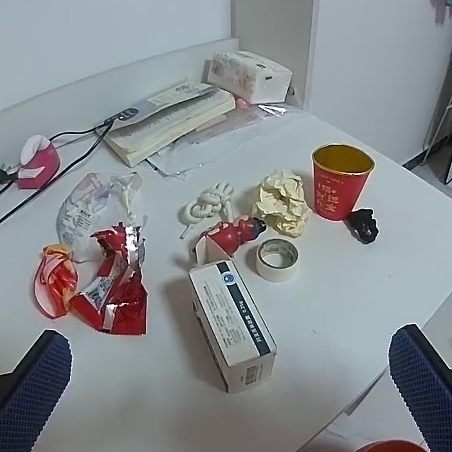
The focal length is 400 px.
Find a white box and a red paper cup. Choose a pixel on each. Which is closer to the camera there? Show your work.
White box: pixel (233, 325), depth ≈ 31.4 cm
Red paper cup: pixel (341, 181), depth ≈ 44.0 cm
Depths: 31.4 < 44.0
Closer: white box
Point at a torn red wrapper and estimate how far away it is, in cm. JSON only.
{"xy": [117, 283], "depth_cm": 37.5}
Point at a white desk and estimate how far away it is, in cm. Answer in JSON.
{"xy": [166, 418], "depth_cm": 31.3}
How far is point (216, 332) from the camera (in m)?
0.309
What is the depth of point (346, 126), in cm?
120.4
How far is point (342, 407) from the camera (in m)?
0.317
